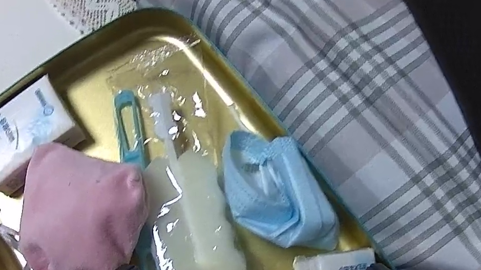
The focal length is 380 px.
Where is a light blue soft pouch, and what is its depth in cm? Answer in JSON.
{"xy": [275, 196], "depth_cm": 21.3}
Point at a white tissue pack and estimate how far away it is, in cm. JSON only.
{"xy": [4, 141], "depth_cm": 21.1}
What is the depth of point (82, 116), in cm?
25.1
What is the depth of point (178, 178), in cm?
22.8
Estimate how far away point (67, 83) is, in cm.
25.2
